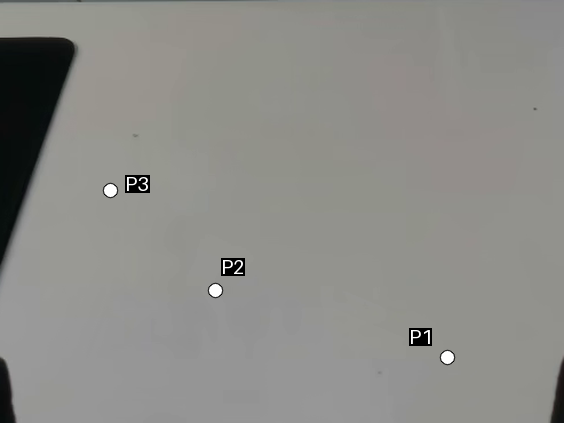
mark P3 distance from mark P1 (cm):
25.3
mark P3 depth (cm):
49.2
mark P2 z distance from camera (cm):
44.0
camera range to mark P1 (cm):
41.4
